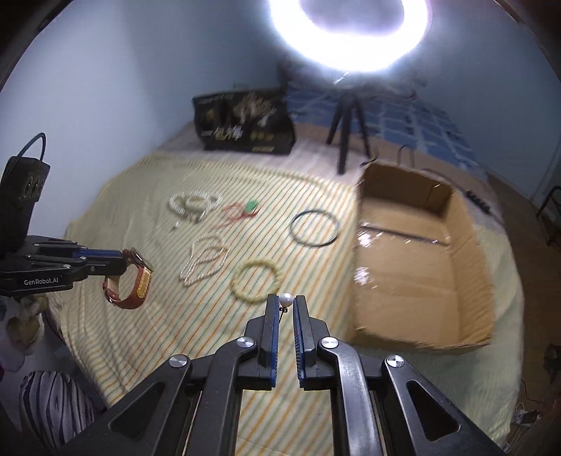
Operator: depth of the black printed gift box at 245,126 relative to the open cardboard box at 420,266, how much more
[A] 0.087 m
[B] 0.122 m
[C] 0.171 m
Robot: [C]
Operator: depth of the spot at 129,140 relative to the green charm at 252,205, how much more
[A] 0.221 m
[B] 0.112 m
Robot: [B]
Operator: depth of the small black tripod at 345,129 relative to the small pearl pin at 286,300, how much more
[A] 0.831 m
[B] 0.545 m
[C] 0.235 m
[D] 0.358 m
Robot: [C]
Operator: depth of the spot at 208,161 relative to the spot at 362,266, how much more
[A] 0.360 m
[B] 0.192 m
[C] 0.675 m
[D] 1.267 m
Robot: [B]
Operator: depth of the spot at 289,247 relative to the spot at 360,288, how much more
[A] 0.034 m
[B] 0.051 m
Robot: [B]
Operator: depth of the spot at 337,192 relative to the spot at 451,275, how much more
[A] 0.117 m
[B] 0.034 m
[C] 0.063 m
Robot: [A]
